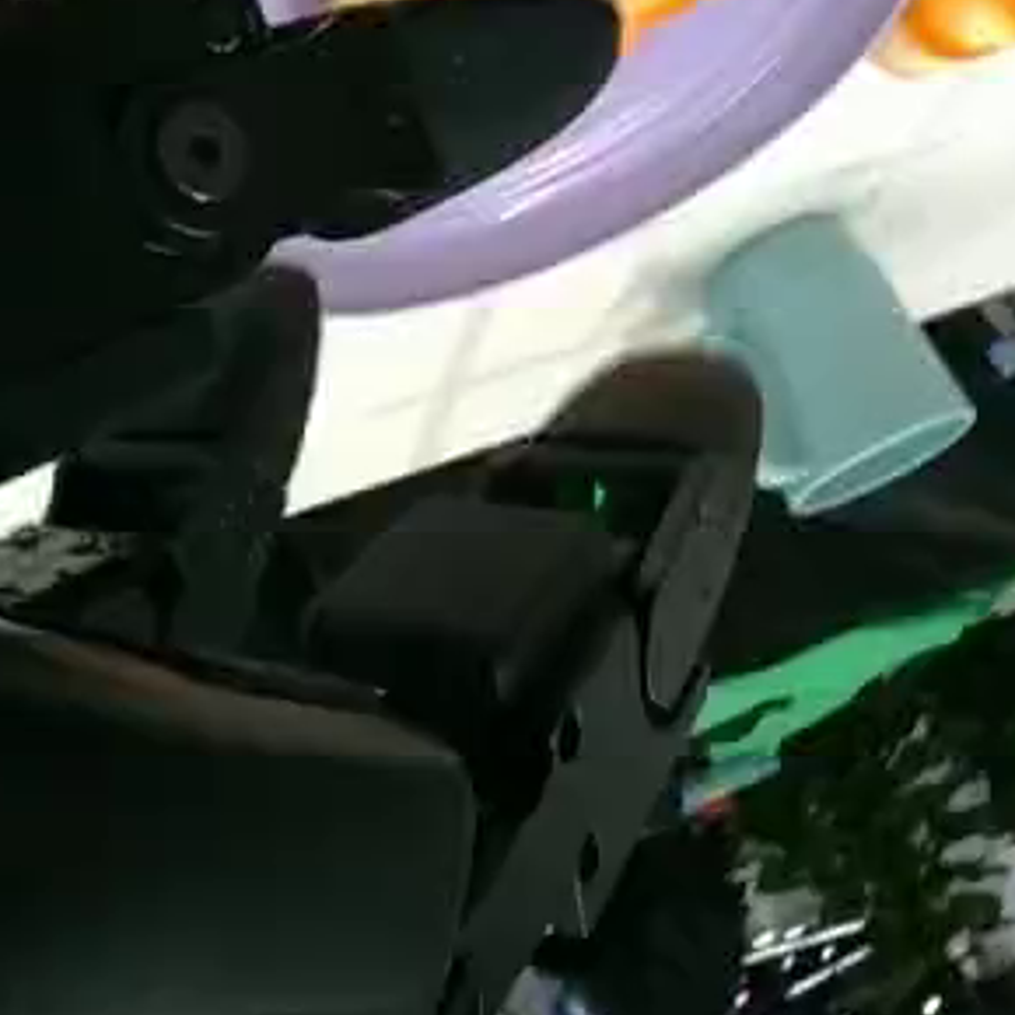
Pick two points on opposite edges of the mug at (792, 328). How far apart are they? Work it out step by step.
Physical size ~ 11.1 cm
Endpoints: (740, 246), (890, 482)
Size in the image = sqrt((890 - 740)**2 + (482 - 246)**2) = 280 px
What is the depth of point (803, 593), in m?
1.000
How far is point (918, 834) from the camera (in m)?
3.912
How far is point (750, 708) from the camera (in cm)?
111.9
